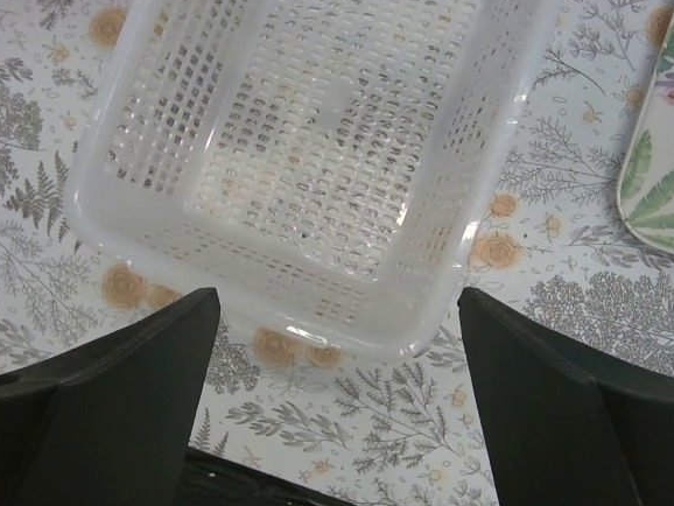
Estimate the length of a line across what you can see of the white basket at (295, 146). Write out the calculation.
True size ≈ 26.4 cm
Opposite edges: (120, 38), (498, 171)
Size in pixels = √((498 - 120)² + (171 - 38)²) = 401 px
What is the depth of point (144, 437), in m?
0.10
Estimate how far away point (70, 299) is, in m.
0.41
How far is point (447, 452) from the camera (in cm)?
38.2
